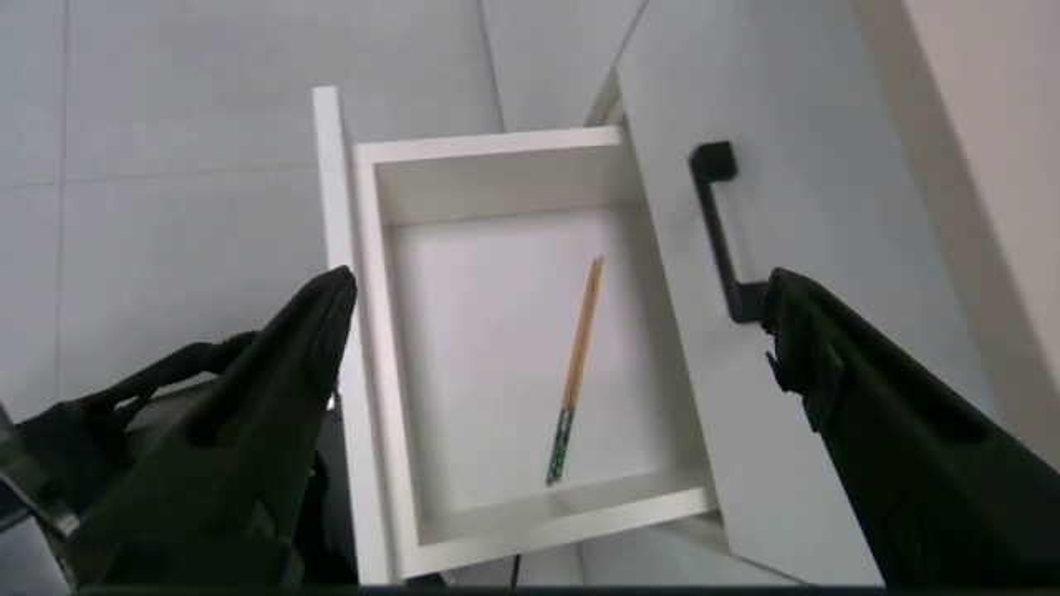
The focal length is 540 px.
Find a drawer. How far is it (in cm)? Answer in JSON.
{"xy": [472, 221], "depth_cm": 57.6}
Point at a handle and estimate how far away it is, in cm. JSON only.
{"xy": [713, 163], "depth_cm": 30.2}
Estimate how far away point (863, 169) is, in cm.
21.3
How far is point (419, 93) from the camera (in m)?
0.99
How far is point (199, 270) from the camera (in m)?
0.88
